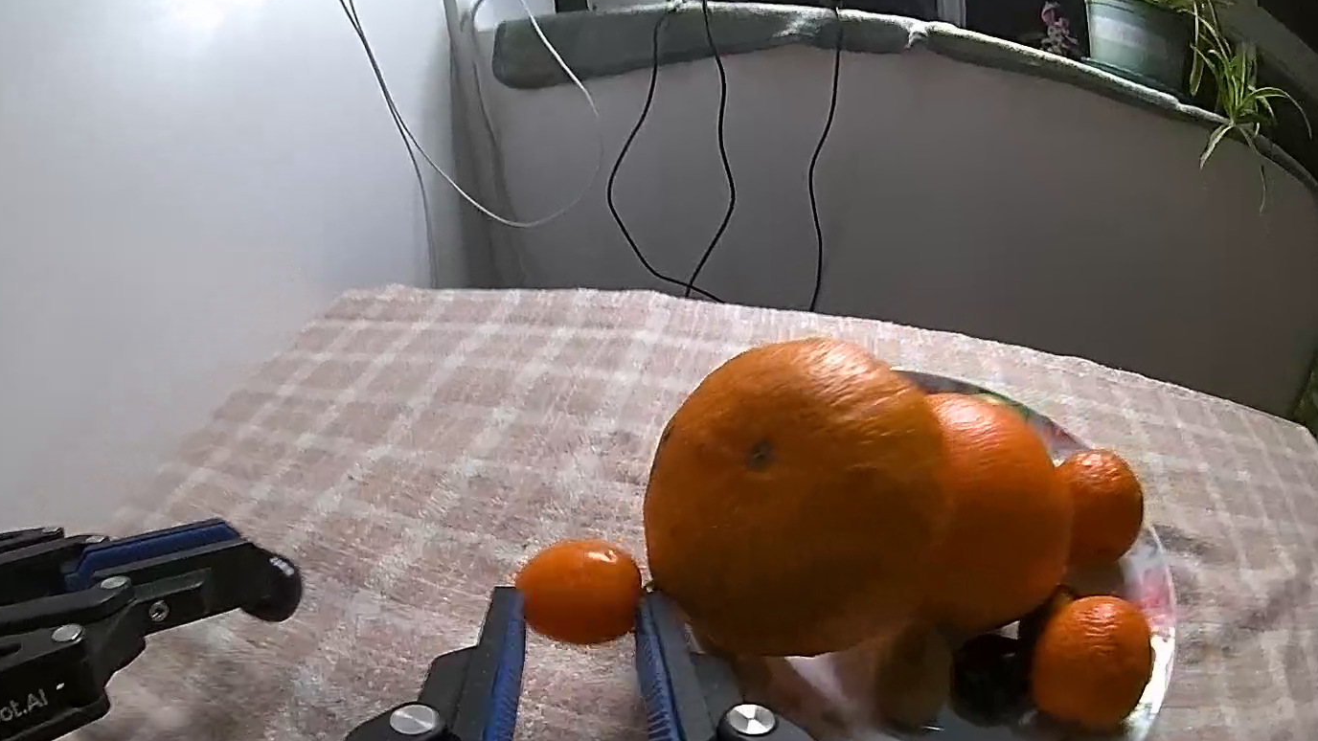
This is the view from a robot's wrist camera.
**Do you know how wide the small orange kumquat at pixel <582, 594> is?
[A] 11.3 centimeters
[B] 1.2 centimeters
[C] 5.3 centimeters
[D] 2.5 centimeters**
[D] 2.5 centimeters

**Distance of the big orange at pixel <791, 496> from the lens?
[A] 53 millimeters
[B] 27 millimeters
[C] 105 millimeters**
[C] 105 millimeters

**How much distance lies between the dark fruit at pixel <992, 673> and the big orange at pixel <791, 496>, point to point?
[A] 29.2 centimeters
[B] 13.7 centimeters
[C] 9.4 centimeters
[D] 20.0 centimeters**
[C] 9.4 centimeters

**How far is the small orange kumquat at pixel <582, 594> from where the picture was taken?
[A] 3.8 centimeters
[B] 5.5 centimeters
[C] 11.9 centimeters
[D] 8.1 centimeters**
[C] 11.9 centimeters

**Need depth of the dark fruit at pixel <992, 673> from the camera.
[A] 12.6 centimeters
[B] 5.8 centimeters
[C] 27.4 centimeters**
[A] 12.6 centimeters

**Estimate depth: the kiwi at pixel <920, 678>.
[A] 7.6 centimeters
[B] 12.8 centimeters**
[B] 12.8 centimeters

